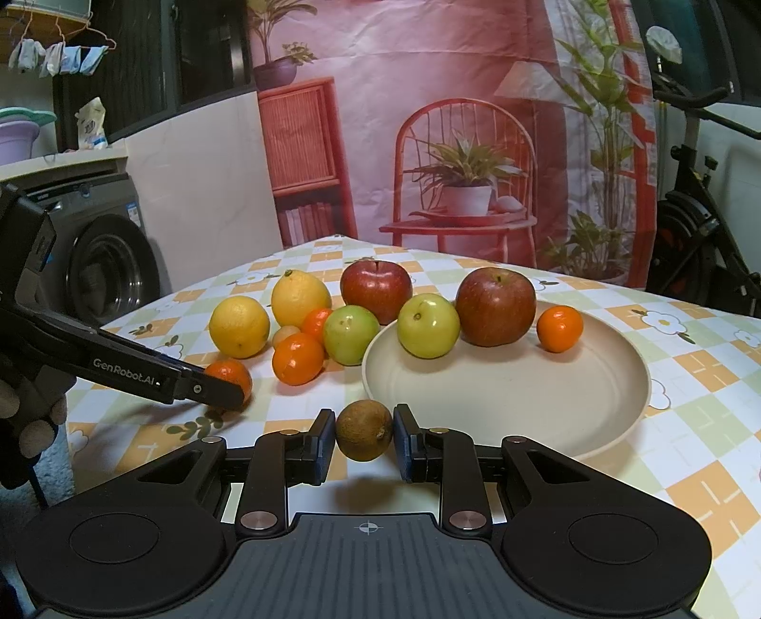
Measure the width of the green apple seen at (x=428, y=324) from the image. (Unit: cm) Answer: 4.7 cm
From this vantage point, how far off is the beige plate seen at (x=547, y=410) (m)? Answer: 0.198 m
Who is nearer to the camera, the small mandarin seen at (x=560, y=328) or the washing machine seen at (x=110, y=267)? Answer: The small mandarin
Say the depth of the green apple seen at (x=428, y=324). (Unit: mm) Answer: 248 mm
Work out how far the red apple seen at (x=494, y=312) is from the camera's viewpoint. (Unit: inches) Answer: 9.5 in
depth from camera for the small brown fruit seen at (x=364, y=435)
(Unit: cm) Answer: 13.4 cm
